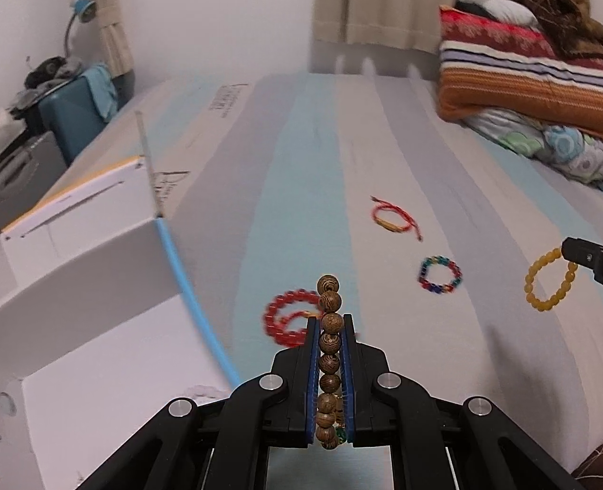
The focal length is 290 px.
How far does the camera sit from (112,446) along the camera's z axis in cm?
20.8

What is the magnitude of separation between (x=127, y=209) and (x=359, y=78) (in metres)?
0.978

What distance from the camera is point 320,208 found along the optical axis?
477mm

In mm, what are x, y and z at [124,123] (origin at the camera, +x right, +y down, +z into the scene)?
(-631, -431, 825)

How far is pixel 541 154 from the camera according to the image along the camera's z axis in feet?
2.183

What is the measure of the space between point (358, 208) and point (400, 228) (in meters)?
0.082

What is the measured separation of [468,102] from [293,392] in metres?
0.956

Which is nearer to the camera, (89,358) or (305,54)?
(89,358)

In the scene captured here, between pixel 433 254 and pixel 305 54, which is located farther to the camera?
pixel 305 54

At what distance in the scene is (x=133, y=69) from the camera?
1.006 metres

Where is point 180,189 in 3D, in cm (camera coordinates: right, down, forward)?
(-24.5, -11.3, 54.4)

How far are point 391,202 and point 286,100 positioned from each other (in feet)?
1.967

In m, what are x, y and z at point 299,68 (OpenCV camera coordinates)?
(-0.026, -0.749, 1.074)

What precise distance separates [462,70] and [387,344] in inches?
32.97

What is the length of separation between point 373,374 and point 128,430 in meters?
0.304

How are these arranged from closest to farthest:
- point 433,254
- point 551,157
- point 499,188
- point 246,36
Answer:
point 433,254, point 499,188, point 551,157, point 246,36

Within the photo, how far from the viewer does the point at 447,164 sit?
0.605 meters

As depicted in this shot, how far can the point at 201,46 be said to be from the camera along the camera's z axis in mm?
975

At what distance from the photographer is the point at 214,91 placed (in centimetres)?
95.0

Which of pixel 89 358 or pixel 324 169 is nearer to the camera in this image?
pixel 89 358

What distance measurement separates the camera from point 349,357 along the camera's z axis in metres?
0.086

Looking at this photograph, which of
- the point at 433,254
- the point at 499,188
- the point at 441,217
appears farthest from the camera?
the point at 499,188

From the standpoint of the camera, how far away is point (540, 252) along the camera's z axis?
0.387m
